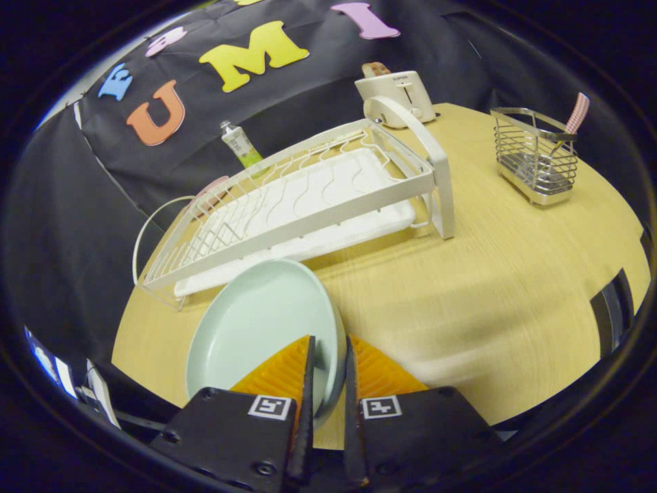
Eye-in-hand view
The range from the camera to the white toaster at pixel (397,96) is 34.5cm.
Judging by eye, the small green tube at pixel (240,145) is 48.7cm from the camera.
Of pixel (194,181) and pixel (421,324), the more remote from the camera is pixel (194,181).
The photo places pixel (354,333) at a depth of 16.3cm.
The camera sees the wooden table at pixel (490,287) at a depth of 14.2cm.
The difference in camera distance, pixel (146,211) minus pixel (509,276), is 71.2cm.
